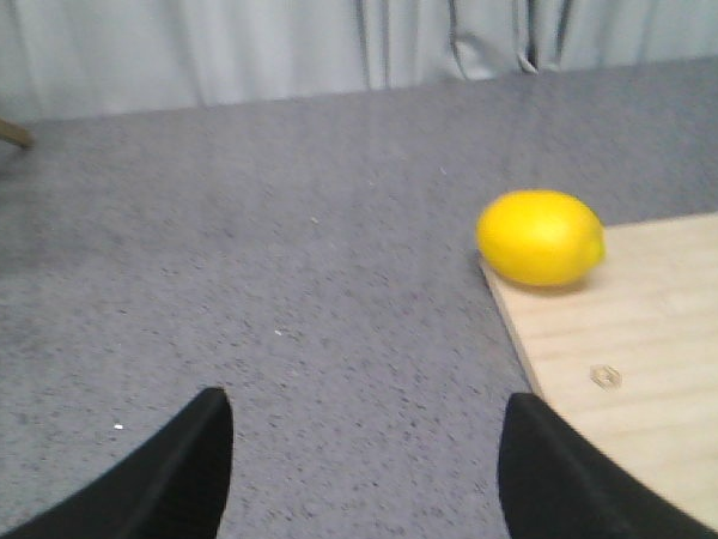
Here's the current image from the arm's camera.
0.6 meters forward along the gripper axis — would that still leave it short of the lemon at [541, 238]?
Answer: no
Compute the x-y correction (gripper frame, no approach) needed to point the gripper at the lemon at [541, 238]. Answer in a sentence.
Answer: It's 0.114 meters to the right and 0.046 meters down in the gripper's frame.
